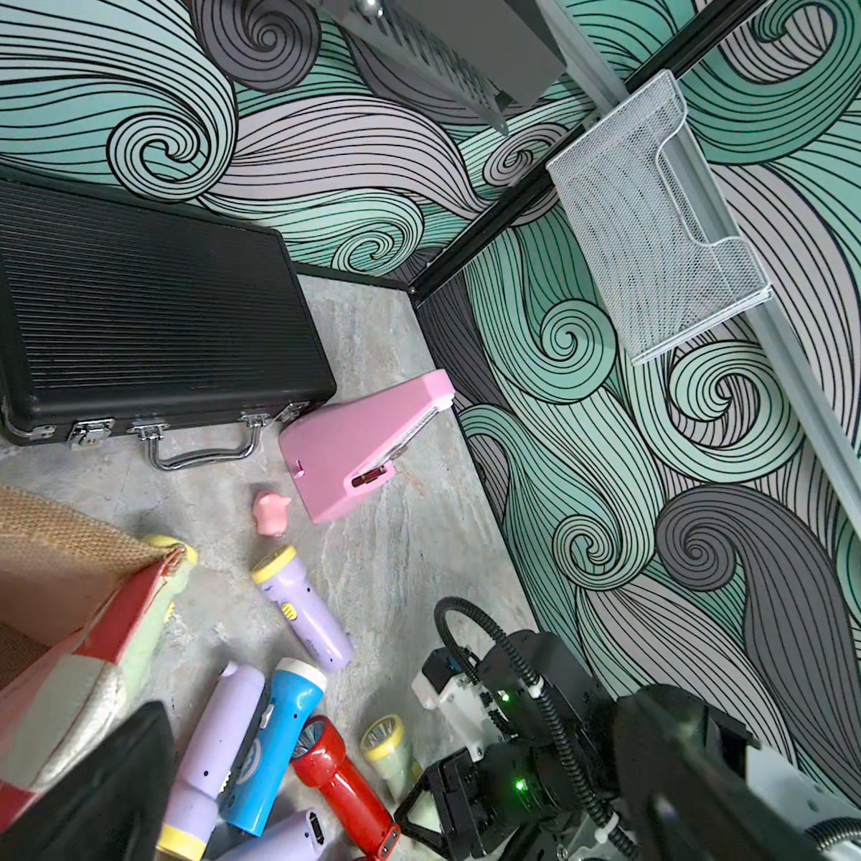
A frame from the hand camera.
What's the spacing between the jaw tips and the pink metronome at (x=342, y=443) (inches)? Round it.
16
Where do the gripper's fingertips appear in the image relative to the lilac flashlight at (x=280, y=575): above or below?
below
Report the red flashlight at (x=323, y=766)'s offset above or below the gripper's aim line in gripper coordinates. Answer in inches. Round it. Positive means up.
-13
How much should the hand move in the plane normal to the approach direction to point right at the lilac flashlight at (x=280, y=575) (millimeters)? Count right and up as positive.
(-104, -218)
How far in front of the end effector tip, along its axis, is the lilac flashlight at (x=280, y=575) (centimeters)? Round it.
28
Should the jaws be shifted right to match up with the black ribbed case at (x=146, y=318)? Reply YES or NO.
NO
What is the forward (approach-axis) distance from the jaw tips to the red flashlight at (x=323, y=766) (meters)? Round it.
0.19
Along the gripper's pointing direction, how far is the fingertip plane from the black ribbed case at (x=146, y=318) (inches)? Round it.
14
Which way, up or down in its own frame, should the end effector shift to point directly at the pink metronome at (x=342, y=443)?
down
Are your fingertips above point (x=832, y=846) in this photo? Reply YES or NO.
YES
